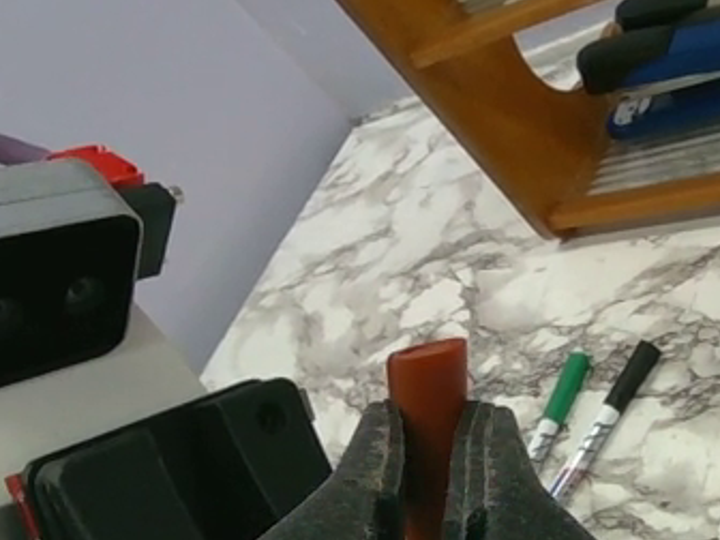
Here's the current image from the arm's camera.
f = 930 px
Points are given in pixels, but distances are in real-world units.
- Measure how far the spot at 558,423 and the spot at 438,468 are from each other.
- 373 mm
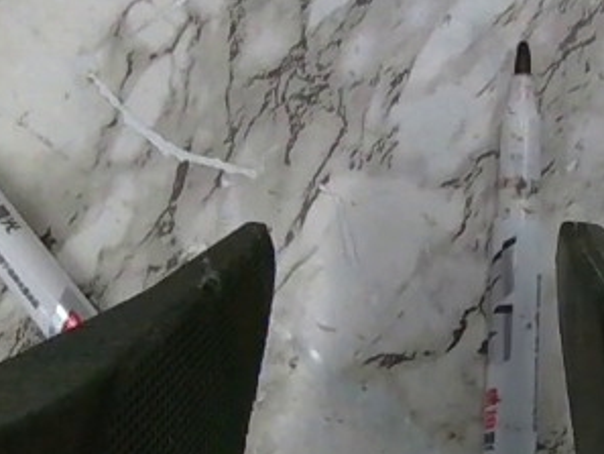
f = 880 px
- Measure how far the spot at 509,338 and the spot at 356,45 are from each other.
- 68 mm
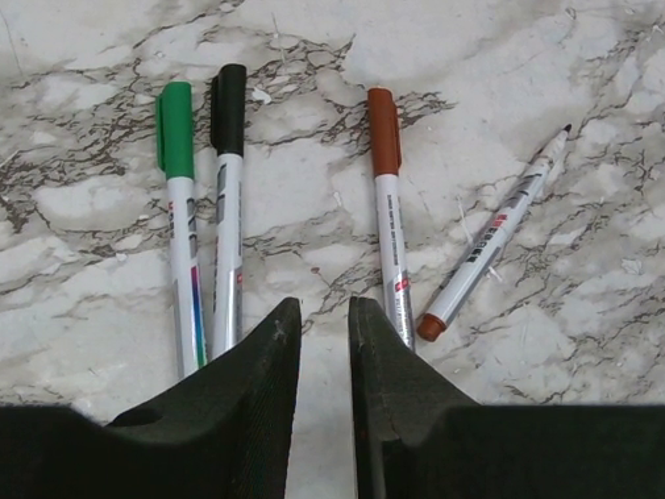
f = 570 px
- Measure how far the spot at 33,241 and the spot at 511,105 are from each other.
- 221 mm
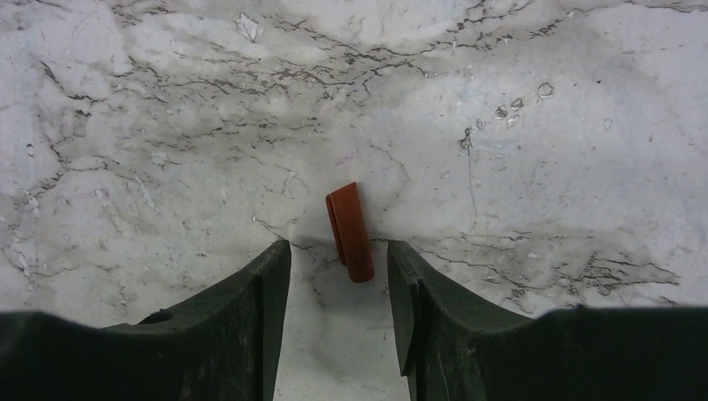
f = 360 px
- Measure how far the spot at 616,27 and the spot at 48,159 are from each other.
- 244 mm
